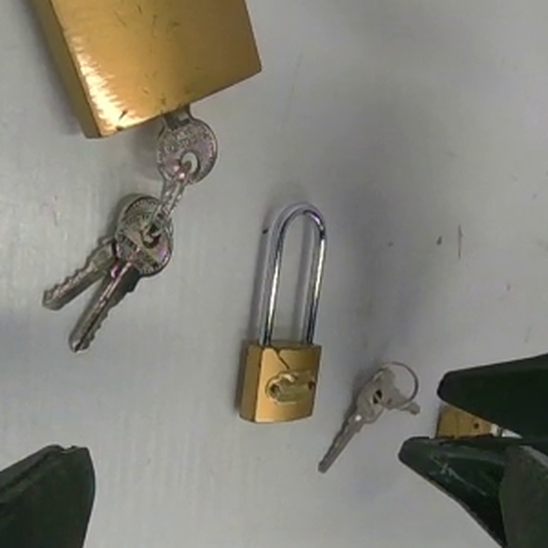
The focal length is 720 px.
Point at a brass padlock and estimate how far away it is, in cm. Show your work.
Location: (280, 369)
Opposite edges: (274, 420), (301, 203)
Span in the image = √((301 - 274)² + (420 - 203)²) = 219 px
Real span ≈ 7.3 cm
Distance from the camera = focal length × real span / span in the image = 720 × 7.3 / 219 = 24.0 cm
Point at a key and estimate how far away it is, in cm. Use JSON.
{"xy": [377, 397], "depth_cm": 30.2}
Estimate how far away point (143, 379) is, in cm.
21.3
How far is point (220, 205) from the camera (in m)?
0.219
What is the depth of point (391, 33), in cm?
25.7
